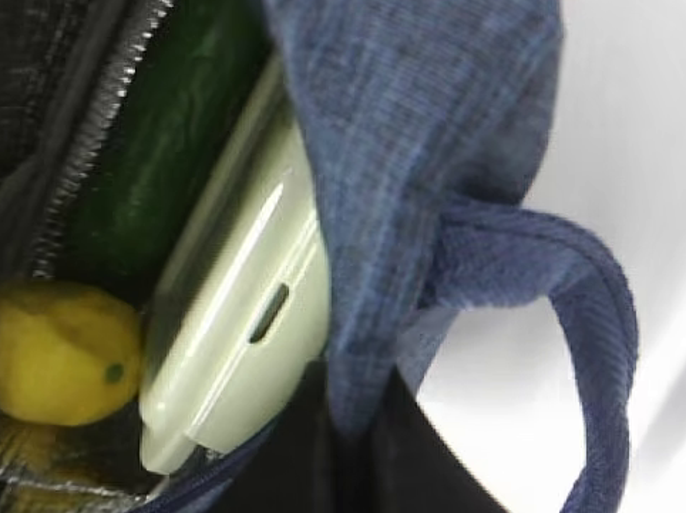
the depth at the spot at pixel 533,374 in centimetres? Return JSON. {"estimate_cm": 24.4}
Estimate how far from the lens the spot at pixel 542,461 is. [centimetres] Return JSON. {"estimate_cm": 24.4}
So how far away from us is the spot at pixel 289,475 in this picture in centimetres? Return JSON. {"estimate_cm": 8.2}
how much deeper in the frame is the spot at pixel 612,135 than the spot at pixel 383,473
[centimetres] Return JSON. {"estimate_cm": 13.9}
